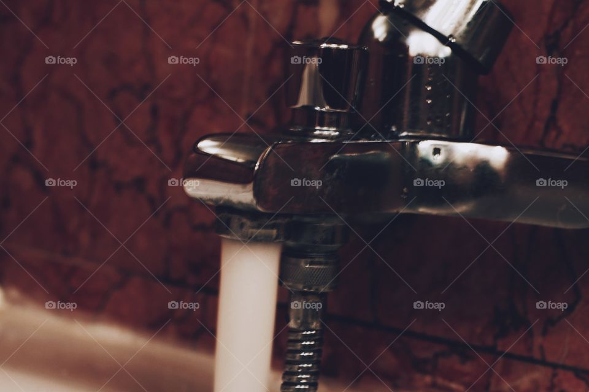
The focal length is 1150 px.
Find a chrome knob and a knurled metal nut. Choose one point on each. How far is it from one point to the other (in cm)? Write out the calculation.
Chrome knob: at (324, 84), depth ≈ 47.9 cm
Knurled metal nut: at (308, 274), depth ≈ 49.1 cm
Offset in the image plane ≈ 8.1 cm
Depth offset = 49.1 - 47.9 = 1.2 cm
Distance = √(offset in the image plane² + depth offset²) = √(8.1² + 1.2²) = 8.2 cm
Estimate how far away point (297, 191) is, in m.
0.46
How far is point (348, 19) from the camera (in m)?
0.57
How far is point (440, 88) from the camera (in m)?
0.49
